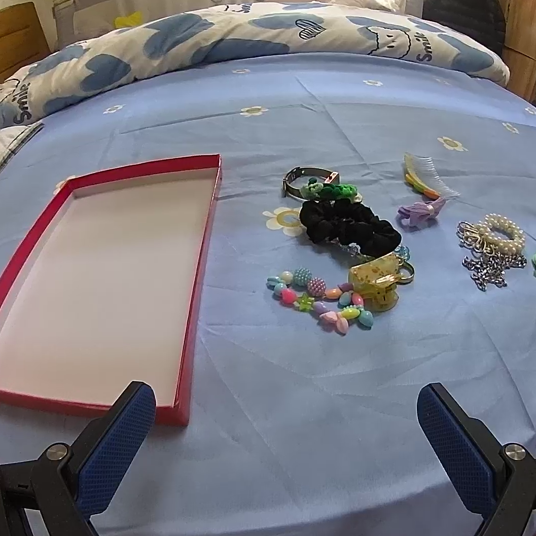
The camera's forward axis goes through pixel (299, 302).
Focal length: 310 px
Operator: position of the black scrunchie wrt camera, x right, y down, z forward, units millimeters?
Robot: [46, -60, 244]
